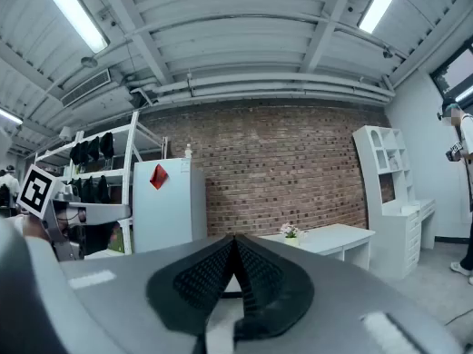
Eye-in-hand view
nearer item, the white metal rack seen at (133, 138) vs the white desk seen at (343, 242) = the white desk
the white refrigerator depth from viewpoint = 915 mm
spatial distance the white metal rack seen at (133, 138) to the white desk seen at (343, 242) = 1946 mm
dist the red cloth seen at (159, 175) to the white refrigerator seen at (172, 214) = 313 mm
